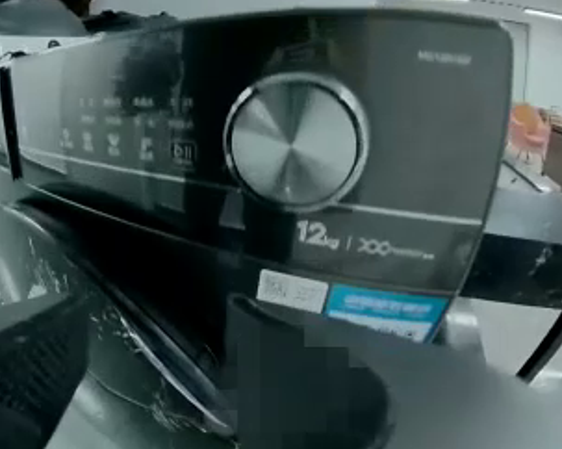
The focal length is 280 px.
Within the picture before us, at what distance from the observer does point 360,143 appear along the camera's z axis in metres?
0.125

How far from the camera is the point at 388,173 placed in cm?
13.8

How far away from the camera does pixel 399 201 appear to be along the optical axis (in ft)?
0.473

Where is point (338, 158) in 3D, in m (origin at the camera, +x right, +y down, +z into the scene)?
(0.026, -0.028, 0.126)

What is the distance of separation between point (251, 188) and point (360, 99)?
2.66 inches

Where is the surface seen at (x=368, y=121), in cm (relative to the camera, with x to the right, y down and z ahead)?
(4.1, -4.4, 12.8)

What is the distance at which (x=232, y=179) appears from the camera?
15.2cm

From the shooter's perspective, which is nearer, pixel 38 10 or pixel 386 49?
pixel 386 49

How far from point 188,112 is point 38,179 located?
0.632 feet

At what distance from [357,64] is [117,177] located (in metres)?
0.163

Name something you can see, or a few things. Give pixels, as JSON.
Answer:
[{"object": "round glass door", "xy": [102, 333]}]

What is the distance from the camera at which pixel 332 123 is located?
0.121 meters

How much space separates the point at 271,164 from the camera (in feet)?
0.434

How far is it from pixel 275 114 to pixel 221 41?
4.9 cm

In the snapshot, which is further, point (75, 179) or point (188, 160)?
point (75, 179)

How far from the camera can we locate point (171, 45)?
0.126m

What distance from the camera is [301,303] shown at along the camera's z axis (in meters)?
0.183

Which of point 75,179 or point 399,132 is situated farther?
point 75,179
